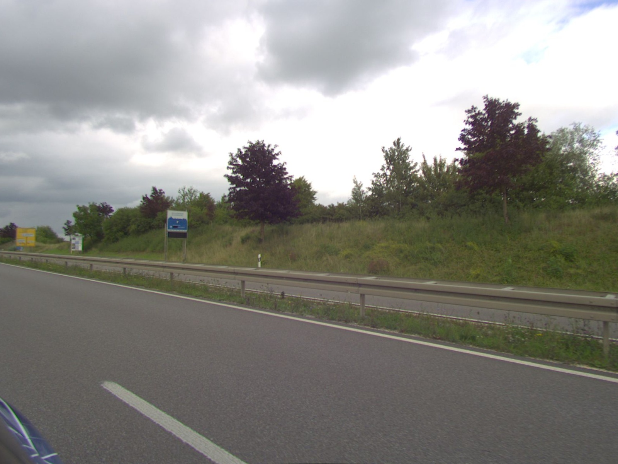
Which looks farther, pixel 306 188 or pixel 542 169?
pixel 306 188

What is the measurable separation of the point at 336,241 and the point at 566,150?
16623 millimetres

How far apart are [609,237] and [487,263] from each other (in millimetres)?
5466

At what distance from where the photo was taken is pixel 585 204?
2340 centimetres

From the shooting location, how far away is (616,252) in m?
16.3

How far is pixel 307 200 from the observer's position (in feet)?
149

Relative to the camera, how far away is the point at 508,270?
721 inches

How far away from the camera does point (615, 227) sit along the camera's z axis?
18.3 m

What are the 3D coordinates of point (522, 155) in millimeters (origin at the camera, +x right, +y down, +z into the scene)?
(12121, -4230, 21389)

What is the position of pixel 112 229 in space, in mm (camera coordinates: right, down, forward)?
(-35097, -541, 70480)

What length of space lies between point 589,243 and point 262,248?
2410 centimetres

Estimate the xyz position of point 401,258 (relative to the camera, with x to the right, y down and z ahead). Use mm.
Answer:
(5502, 1500, 22763)

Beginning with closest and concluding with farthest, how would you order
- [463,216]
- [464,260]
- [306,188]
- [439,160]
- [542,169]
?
1. [464,260]
2. [542,169]
3. [463,216]
4. [439,160]
5. [306,188]

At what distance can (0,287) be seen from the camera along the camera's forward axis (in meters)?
13.3

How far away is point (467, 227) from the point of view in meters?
23.2

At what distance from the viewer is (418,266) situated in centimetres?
2171

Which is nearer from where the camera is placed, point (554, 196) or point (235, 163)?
point (554, 196)

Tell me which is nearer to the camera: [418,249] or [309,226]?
[418,249]

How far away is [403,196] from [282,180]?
35.3 feet

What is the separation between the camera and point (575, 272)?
1610 centimetres

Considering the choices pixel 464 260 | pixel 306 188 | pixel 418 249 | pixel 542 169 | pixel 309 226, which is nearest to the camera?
pixel 464 260

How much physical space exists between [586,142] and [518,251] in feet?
42.8

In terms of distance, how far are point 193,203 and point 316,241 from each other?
45.5m
